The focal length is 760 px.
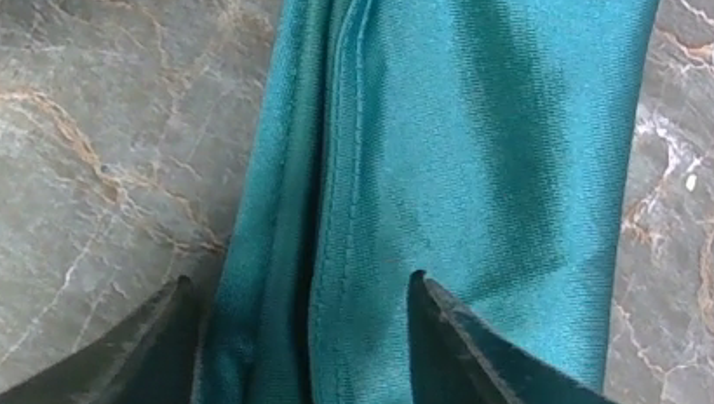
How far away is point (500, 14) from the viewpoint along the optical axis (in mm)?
160

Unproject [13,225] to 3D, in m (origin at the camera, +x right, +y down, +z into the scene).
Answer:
(-0.067, 0.005, 0.141)

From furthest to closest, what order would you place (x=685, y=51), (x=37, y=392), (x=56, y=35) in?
1. (x=685, y=51)
2. (x=56, y=35)
3. (x=37, y=392)

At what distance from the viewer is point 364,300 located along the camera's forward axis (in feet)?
0.514

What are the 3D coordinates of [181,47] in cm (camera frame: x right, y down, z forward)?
(-3.6, -3.1, 15.1)

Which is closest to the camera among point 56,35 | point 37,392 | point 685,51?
point 37,392

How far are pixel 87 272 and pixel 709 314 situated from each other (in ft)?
0.497

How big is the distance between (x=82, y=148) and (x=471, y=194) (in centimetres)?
8.0

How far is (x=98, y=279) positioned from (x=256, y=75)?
0.172ft

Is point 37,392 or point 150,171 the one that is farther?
point 150,171

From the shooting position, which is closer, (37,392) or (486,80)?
(37,392)

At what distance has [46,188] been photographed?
0.469 ft

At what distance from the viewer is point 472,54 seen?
161mm

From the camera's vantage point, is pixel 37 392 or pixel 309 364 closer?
pixel 37 392

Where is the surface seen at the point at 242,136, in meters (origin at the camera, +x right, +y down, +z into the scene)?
(-0.024, -0.014, 0.155)

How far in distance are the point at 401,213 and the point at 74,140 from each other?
0.223 ft

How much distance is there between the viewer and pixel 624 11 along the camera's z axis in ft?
0.532

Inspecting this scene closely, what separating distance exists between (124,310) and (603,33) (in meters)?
0.114

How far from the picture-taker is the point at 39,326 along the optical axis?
0.470 feet

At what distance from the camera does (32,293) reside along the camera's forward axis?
0.143 meters

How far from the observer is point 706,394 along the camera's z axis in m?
0.196

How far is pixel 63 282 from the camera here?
14.5 centimetres

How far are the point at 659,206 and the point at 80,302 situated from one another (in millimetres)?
137
